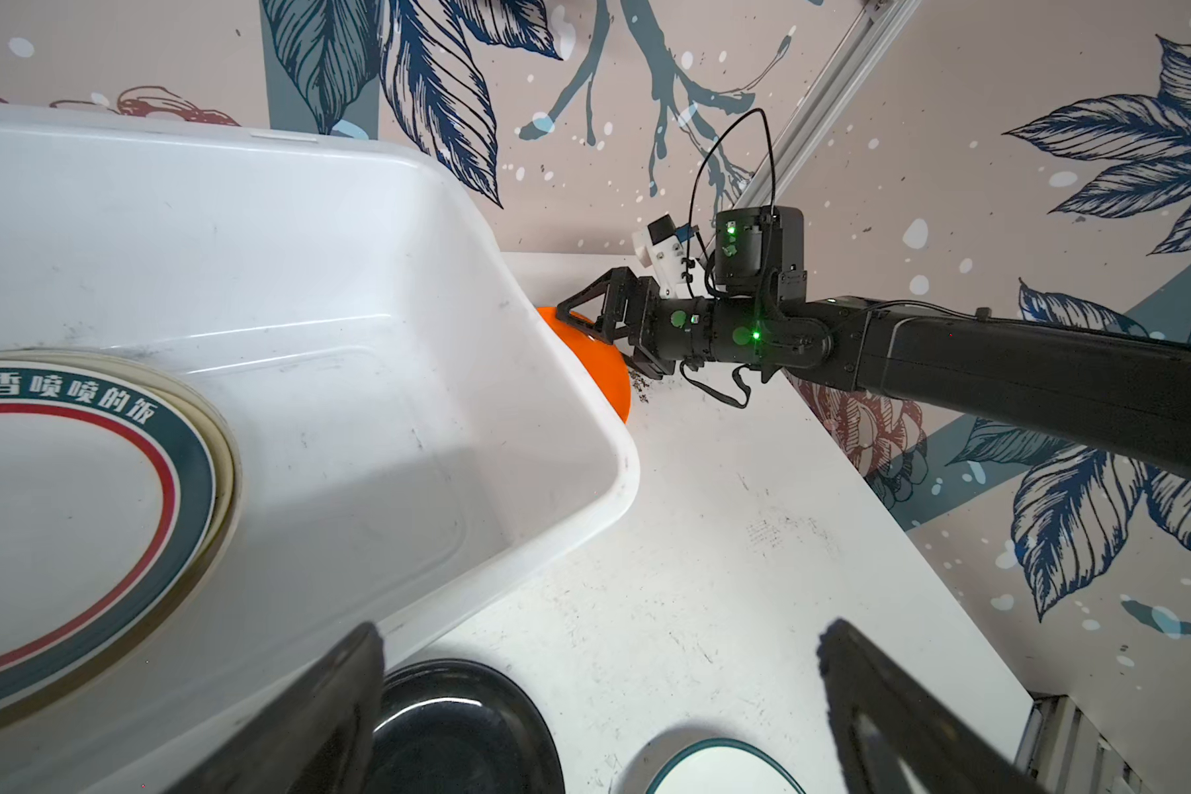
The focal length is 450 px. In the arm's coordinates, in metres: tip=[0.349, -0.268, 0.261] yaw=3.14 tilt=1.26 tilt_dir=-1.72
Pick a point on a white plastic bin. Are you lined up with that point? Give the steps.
White plastic bin: at (352, 288)
Where the gripper would land if lowered straight down: (420, 774)
Gap right in the picture ≈ -0.143 m
Gap up in the picture ≈ 0.303 m
Picture right, in the arm's axes = (cos(yaw), sin(yaw)) = (cos(3.14), sin(3.14)) = (-1.000, 0.002)
Picture up, in the arm's axes = (-sin(yaw), cos(yaw)) = (-0.002, -1.000)
Move = gap right × picture right + gap up × picture up = -0.143 × (-1.000, 0.002) + 0.303 × (-0.002, -1.000) = (0.142, -0.303) m
Goal = tip + move = (0.349, -0.268) + (0.142, -0.303) = (0.491, -0.571) m
Distance to move = √(0.142² + (-0.303)²) = 0.335 m
Lined up (within 0.02 m)? 0.335 ≥ 0.02, so no
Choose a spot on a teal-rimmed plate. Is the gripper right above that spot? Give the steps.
Teal-rimmed plate: at (70, 496)
Where the gripper would land if lowered straight down: (420, 774)
Gap right in the picture ≈ -0.219 m
Gap up in the picture ≈ 0.106 m
Picture right, in the arm's axes = (cos(yaw), sin(yaw)) = (cos(3.14), sin(3.14)) = (-1.000, 0.002)
Picture up, in the arm's axes = (-sin(yaw), cos(yaw)) = (-0.002, -1.000)
Move = gap right × picture right + gap up × picture up = -0.219 × (-1.000, 0.002) + 0.106 × (-0.002, -1.000) = (0.219, -0.106) m
Goal = tip + move = (0.349, -0.268) + (0.219, -0.106) = (0.568, -0.374) m
Distance to move = √(0.219² + (-0.106)²) = 0.243 m
Lined up (within 0.02 m)? 0.243 ≥ 0.02, so no
